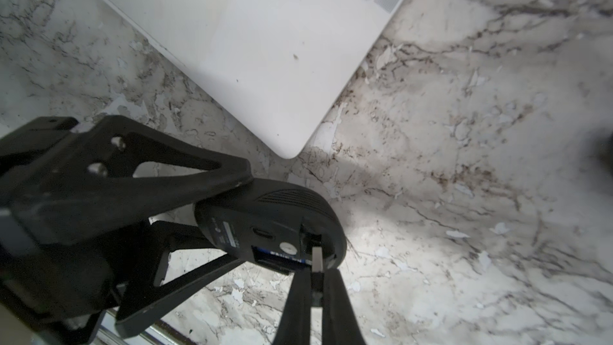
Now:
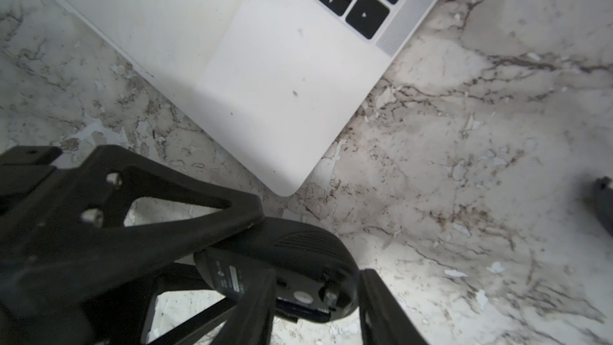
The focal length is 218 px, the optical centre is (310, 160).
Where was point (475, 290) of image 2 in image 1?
[477, 251]
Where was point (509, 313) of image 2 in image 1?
[513, 275]
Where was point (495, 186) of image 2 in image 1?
[500, 144]
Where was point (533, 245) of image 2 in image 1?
[540, 205]
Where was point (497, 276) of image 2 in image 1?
[501, 237]
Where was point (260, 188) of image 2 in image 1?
[267, 153]
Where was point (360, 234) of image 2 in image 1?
[362, 196]
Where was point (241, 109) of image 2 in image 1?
[246, 76]
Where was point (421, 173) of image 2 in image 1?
[422, 133]
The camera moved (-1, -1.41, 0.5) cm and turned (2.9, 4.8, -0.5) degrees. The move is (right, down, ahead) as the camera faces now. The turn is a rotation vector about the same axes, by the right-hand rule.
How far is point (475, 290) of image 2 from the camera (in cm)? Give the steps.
Same point in image 1: (477, 251)
Lens distortion: small, but non-square pixels can throw off triangulation
Depth by eye: about 12.8 cm
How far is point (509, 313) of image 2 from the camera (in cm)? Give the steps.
Same point in image 1: (513, 275)
Lens distortion: small, but non-square pixels can throw off triangulation
Depth by eye: about 12.6 cm
